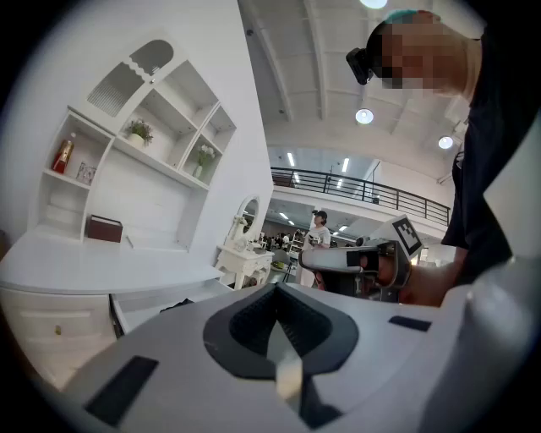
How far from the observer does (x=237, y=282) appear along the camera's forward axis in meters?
1.32

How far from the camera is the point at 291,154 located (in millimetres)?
5474

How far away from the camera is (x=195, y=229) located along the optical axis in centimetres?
87.9

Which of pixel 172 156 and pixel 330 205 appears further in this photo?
pixel 330 205

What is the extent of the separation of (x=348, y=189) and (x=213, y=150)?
4.39 metres

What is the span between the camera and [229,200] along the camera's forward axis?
1516 millimetres

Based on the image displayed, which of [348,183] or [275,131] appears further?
[275,131]

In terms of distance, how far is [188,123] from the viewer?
616 millimetres

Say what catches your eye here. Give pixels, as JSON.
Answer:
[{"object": "drawer", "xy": [139, 307]}]

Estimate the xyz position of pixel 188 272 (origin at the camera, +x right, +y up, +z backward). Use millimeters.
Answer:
(-454, -296, -573)

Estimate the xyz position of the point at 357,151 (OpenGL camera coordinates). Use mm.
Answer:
(3144, 2460, -3962)

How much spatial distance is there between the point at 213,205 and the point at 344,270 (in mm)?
1369

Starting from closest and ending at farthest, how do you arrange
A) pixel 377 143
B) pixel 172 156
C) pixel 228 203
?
pixel 172 156 → pixel 228 203 → pixel 377 143

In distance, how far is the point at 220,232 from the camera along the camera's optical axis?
148.2 centimetres

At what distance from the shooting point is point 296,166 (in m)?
5.93

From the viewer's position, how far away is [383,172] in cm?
372.1

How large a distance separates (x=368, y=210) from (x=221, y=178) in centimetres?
413.9

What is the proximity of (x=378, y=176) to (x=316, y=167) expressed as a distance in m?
2.71
